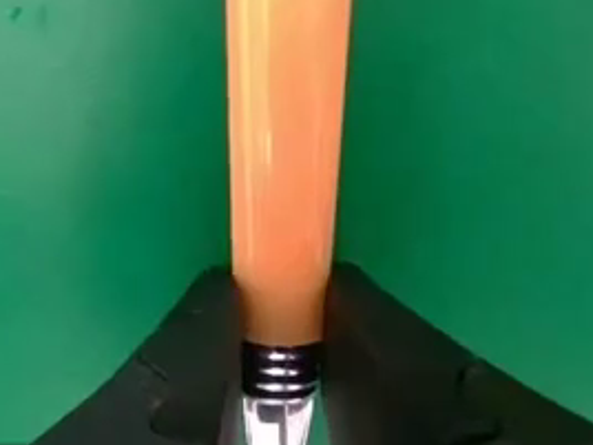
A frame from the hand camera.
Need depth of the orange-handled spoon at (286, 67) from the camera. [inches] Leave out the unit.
3.3

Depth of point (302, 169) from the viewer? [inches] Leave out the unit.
3.5

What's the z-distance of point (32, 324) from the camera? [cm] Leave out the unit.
9.2

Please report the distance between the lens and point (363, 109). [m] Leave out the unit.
0.103

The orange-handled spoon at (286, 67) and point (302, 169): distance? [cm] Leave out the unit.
1.3

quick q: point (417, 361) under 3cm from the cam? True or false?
false

